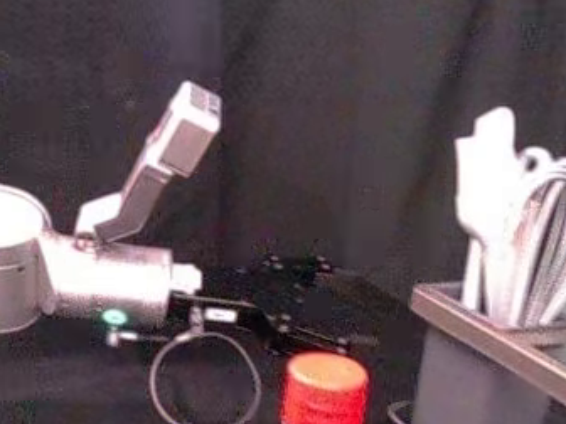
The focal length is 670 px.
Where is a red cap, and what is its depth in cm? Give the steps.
Position in the image: (322, 409)
Edges: (285, 391), (364, 403)
Size in the image = sqrt((364 - 285)**2 + (403 - 391)**2) = 80 px
Physical size ~ 2.8 cm
Distance = focal length * physical size / size in the image = 670 * 2.8 / 80 = 23.4 cm
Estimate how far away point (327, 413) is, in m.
0.232
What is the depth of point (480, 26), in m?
0.867
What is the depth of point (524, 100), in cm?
89.2
